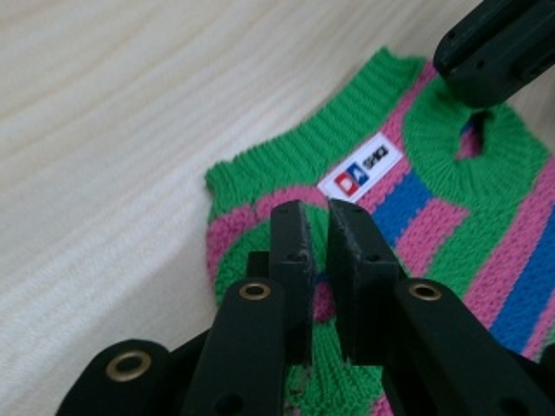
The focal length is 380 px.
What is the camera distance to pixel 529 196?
6.24 inches

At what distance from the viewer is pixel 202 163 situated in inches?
5.57

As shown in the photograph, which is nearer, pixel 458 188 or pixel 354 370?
pixel 354 370

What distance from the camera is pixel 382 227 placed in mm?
133

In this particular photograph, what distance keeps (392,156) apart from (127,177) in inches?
4.00

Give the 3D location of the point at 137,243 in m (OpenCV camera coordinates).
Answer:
(-0.046, 0.012, 0.125)

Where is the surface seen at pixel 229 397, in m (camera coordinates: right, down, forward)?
(-0.006, 0.025, 0.048)

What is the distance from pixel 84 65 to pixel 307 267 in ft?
0.43

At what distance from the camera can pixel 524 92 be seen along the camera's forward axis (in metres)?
0.20

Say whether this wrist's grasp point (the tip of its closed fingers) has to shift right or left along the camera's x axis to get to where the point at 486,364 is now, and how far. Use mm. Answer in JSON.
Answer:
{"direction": "right", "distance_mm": 18}

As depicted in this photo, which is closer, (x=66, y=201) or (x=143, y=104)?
(x=66, y=201)

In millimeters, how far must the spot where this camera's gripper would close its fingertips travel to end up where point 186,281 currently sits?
45

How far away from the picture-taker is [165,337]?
0.12 m

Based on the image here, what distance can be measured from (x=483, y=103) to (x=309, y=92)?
70 millimetres

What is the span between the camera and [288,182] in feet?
0.42

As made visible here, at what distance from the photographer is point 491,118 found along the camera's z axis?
166 millimetres

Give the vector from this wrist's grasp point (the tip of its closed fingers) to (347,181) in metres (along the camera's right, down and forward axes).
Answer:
(0.014, -0.017, 0.024)

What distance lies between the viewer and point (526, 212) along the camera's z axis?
15.5 centimetres

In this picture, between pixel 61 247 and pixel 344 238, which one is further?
pixel 61 247

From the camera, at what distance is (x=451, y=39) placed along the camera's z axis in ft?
0.47

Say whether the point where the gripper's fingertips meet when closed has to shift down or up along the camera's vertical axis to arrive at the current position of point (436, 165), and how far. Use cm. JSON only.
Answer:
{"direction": "up", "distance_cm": 2.5}

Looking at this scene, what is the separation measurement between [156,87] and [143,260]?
71 millimetres

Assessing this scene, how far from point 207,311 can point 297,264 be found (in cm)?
5.9

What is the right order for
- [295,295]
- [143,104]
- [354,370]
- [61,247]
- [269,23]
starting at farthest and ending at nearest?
[269,23] > [143,104] > [61,247] > [354,370] > [295,295]

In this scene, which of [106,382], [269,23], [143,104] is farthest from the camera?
[269,23]

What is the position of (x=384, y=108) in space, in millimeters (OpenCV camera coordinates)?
(45, -42, 159)

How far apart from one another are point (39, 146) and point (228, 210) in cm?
7.2
